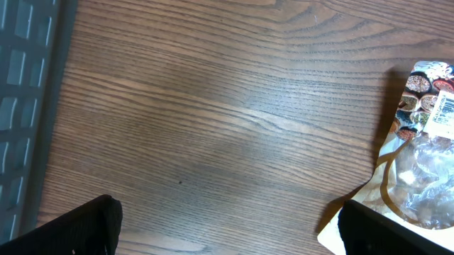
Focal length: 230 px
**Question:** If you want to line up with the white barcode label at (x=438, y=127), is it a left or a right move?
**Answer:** right

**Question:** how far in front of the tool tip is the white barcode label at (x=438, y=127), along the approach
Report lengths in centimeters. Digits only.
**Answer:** 11.4

